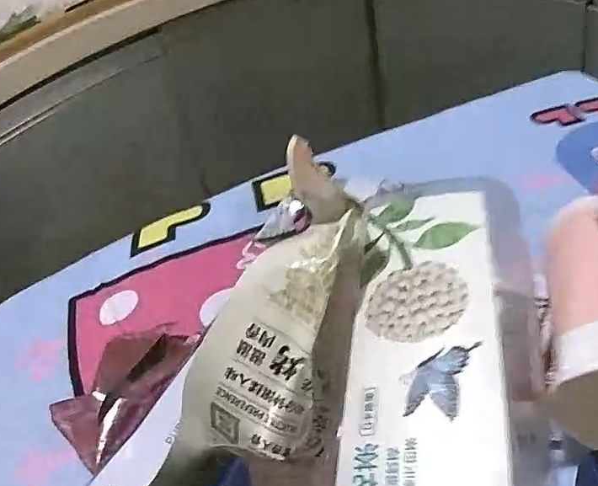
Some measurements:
**Question:** From this vantage point, how far off is the spot at (269, 180)? Use millimetres.
**Answer:** 362 millimeters

**Question:** From this vantage point, how far off is the spot at (12, 189)? Use millimetres.
**Answer:** 562 millimeters

**Question:** From this vantage point, how far off is the spot at (61, 150)? Use millimetres.
**Answer:** 594 millimeters

**Question:** From this vantage point, how far off is the spot at (38, 392)? Use millimetres.
**Answer:** 253 millimeters

**Question:** From this vantage point, how far off is the spot at (200, 451)? Use millimetres.
**Answer:** 125 millimeters

**Question:** From this vantage point, how far off is the spot at (288, 60)? Use millimetres.
**Answer:** 774 millimeters

